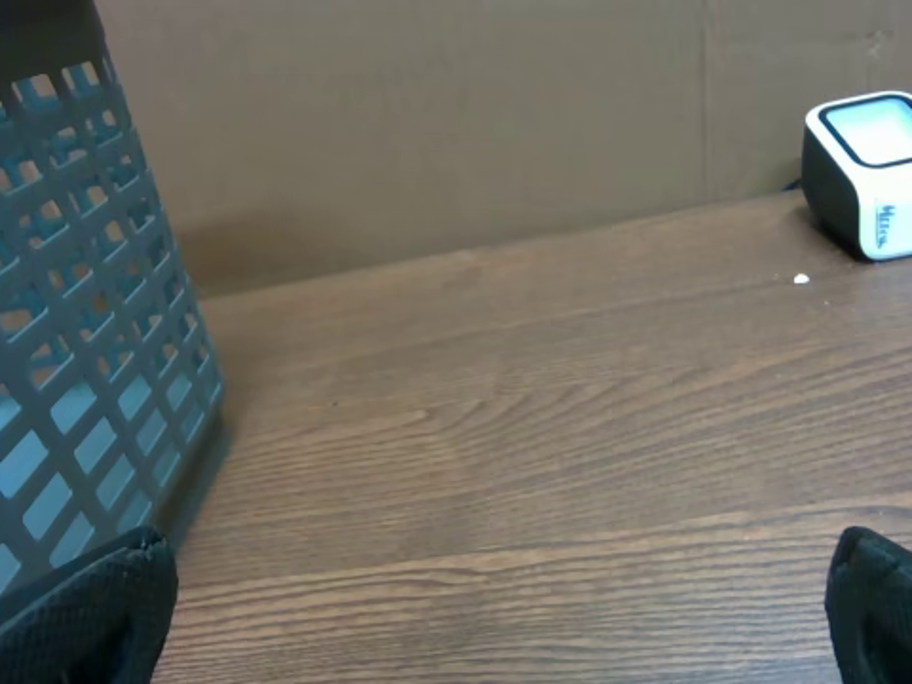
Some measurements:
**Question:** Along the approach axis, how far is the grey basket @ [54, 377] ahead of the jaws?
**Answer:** Along the tool axis, the grey basket @ [54, 377] sits beyond the tool tip by 5.8 inches.

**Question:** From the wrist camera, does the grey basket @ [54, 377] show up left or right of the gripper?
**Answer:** With respect to the fingers, the grey basket @ [54, 377] is located on the left.

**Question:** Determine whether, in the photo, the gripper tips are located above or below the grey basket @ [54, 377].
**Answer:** The gripper tips appear below the grey basket @ [54, 377] in the photo.

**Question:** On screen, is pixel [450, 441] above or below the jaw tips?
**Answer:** Pixel [450, 441] appears above the jaw tips in the image.

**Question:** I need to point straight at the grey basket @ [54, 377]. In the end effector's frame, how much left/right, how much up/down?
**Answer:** In the gripper's frame, pointing the fingers straight at the grey basket @ [54, 377] calls for a shift of 7.0 inches left and 1.9 inches down.

